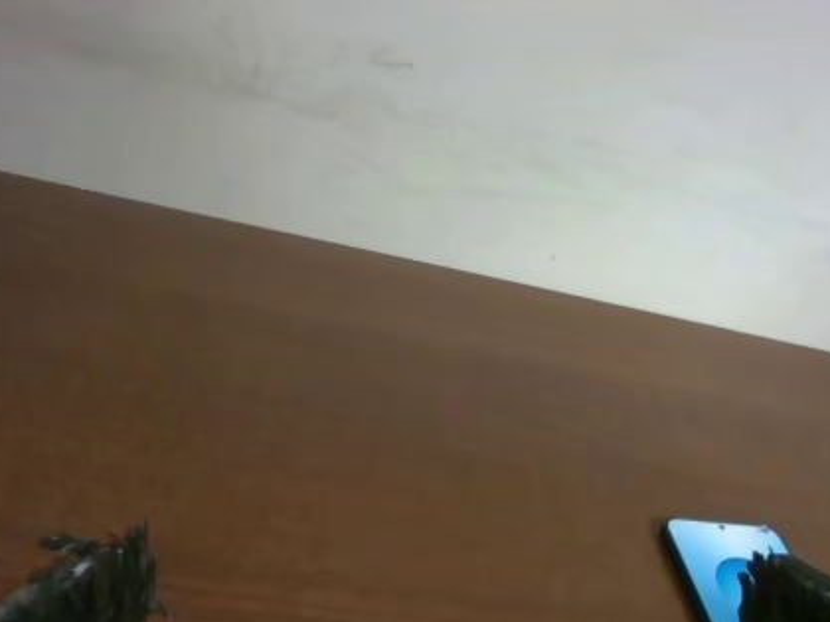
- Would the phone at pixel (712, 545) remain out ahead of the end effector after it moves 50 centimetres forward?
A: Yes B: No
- B: No
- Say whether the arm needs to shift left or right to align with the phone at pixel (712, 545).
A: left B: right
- B: right
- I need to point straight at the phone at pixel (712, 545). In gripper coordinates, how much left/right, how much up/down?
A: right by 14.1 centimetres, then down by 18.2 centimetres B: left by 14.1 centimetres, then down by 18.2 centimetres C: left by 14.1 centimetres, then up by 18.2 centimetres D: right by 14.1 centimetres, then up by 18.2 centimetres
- A: right by 14.1 centimetres, then down by 18.2 centimetres
